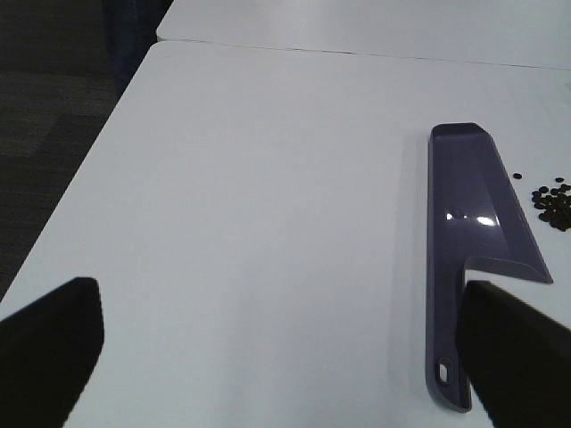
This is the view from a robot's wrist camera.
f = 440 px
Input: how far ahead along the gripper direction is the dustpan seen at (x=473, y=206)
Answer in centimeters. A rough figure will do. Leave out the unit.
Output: 31
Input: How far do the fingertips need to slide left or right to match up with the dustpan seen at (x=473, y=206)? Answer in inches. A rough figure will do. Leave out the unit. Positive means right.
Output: +8
